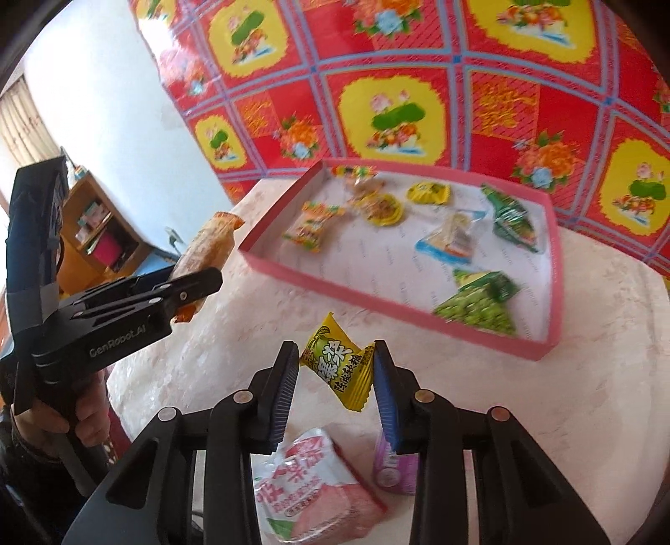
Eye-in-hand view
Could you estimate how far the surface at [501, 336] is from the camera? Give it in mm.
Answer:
approx. 131 millimeters
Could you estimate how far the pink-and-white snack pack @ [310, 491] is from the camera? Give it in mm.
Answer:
approx. 107 millimeters
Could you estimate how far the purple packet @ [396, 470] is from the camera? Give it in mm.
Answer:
approx. 115 millimeters
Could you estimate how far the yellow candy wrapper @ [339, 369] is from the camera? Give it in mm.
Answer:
approx. 112 millimeters
